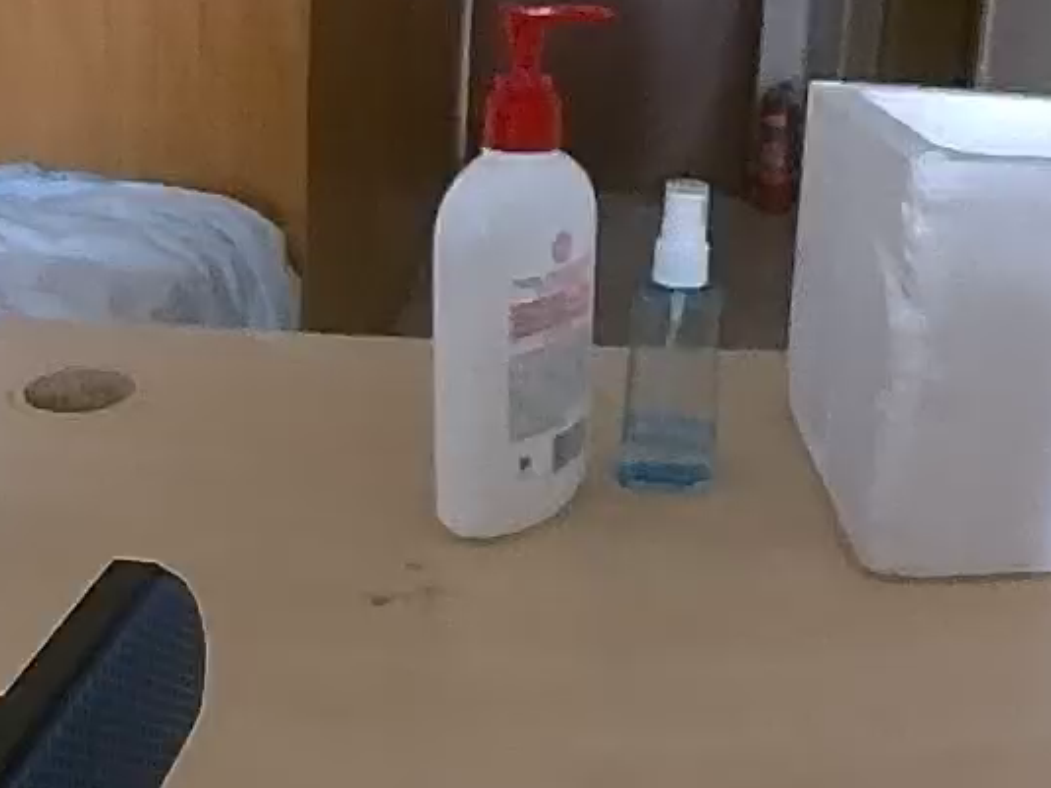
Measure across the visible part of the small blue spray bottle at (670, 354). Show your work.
Real size ~ 12.8 cm
Opposite edges: (665, 489), (677, 181)
Apparent size = sqrt((677 - 665)**2 + (489 - 181)**2) = 308 px
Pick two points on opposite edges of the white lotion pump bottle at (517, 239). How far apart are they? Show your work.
Real size ~ 19.6 cm
Opposite edges: (502, 536), (529, 6)
Apparent size = sqrt((529 - 502)**2 + (536 - 6)**2) = 531 px
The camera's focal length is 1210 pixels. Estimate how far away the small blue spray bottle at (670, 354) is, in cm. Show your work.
Depth = focal length * real size / apparent size = 1210 * 12.8 / 308 = 50.3 cm
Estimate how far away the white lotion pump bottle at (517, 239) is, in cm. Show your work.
Depth = focal length * real size / apparent size = 1210 * 19.6 / 531 = 44.7 cm
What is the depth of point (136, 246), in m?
1.47
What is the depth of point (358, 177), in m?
2.15
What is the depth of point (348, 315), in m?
2.10
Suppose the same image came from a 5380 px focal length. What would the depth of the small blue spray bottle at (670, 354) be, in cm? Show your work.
Depth = focal length * real size / apparent size = 5380 * 12.8 / 308 = 223.6 cm
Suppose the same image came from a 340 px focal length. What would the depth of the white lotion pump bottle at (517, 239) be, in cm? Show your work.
Depth = focal length * real size / apparent size = 340 * 19.6 / 531 = 12.5 cm
